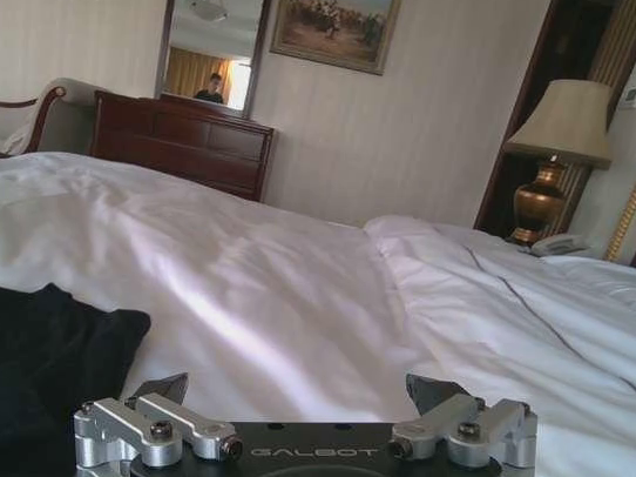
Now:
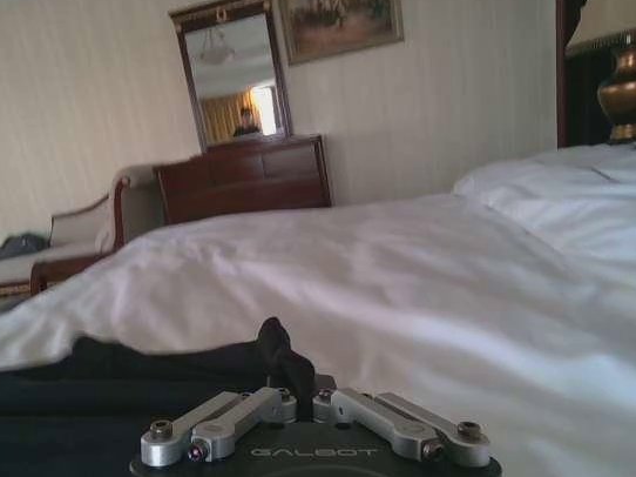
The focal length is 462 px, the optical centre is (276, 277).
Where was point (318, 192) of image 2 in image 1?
[251, 182]
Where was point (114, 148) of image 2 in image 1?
[63, 54]
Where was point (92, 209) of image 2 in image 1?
[13, 107]
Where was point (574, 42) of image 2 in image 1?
[512, 141]
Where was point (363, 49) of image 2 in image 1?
[343, 67]
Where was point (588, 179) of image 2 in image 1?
[462, 258]
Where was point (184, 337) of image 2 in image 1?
[5, 264]
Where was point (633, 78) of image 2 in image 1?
[546, 192]
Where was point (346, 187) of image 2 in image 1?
[281, 189]
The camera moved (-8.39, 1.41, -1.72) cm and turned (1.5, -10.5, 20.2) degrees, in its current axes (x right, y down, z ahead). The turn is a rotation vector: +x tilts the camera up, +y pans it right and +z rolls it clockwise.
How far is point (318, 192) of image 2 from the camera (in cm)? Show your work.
In image 1: (251, 182)
Lens distortion: small
Without the rotation = (251, 182) rotated by (-1.5, 10.5, -20.2) degrees = (305, 194)
Shift in x = 305 - 318 = -13 px
Pixels from centre = 305 - 276 = 29 px
Depth = (focal length × move right - pixels from centre × move ahead) / shift = (462 × (-8.39) - 29 × (-1.72)) / (-13) = (-3876.18 - (-49.88)) / (-13) = -3826.3 / (-13) = 294.3 cm
